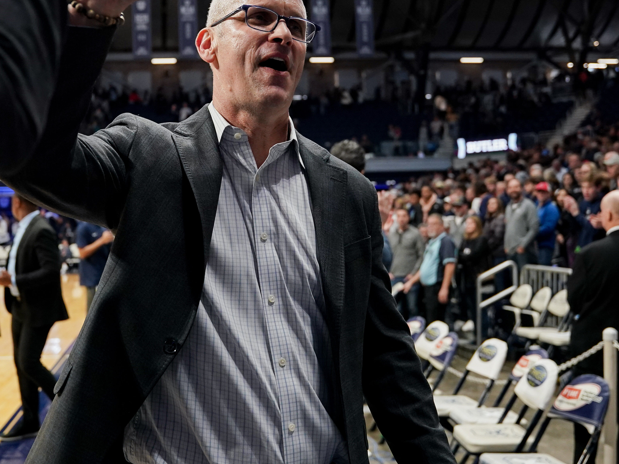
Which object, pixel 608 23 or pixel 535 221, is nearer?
pixel 535 221

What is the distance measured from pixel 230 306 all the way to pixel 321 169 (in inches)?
17.3

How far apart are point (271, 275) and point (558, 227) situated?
8.27 meters

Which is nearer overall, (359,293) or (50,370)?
(359,293)

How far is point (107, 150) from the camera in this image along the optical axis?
5.05ft

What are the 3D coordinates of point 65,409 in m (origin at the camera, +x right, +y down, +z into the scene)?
(-0.50, 0.36, 1.51)

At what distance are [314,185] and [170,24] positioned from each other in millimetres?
26542

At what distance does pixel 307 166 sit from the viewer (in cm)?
186

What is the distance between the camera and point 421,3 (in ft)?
86.2

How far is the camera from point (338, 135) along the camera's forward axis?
2635cm

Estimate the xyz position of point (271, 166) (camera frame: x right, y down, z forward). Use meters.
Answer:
(-0.10, -0.16, 1.82)

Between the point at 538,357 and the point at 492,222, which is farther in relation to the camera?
the point at 492,222

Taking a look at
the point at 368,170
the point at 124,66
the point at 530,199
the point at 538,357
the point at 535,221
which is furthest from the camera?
the point at 124,66

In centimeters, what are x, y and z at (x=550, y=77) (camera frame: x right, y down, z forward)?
(946, -616, 2986)

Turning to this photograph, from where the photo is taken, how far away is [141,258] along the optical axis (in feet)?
5.10

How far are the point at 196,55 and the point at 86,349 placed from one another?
86.9ft

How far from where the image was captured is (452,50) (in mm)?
29551

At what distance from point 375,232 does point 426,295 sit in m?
7.86

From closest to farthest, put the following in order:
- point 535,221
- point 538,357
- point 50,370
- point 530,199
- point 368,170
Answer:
point 538,357 → point 50,370 → point 535,221 → point 530,199 → point 368,170

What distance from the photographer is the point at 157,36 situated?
89.9 ft

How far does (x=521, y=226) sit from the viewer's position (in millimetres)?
9312

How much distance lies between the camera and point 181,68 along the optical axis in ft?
96.7

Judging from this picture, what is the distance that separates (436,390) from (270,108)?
5.73 metres
